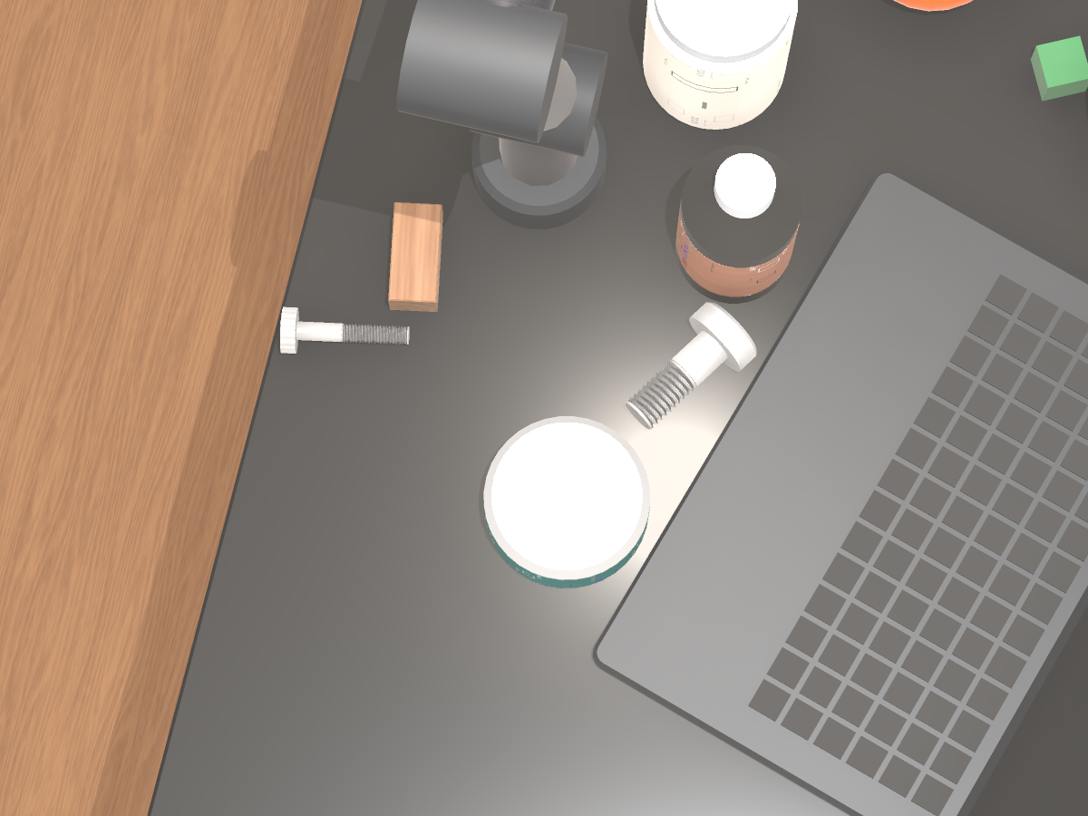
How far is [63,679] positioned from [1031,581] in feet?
2.942

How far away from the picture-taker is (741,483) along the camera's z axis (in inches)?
75.94

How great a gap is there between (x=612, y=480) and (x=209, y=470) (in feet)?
2.515

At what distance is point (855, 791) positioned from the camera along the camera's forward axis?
189.5cm

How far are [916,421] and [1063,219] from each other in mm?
138

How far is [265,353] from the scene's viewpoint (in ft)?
8.666

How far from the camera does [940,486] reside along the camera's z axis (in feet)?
6.323

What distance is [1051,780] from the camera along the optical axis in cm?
184.6

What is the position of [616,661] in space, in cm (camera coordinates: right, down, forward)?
(3.7, 12.9, 190.9)

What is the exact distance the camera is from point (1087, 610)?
6.246ft

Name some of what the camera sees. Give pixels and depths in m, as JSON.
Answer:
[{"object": "laptop", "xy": [892, 533], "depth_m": 1.922}, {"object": "can", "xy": [567, 501], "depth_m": 1.903}]

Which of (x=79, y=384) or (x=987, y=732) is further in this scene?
(x=79, y=384)

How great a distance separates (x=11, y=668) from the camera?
2.594m

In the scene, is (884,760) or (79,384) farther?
(79,384)

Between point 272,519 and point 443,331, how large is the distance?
0.438 ft

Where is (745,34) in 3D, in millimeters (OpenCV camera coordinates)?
(100, -186, 1862)

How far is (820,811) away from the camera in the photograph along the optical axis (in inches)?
75.00
